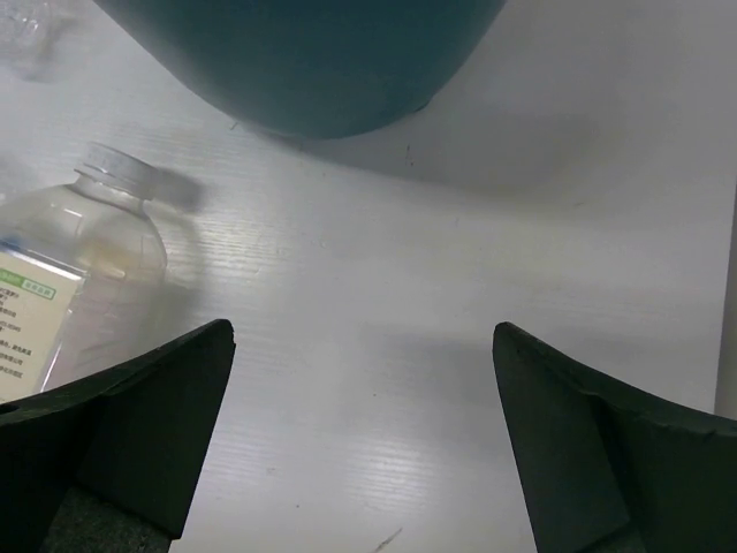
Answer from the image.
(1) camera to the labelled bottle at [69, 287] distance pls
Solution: About 21.3 centimetres
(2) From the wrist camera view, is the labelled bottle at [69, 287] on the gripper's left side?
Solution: Yes
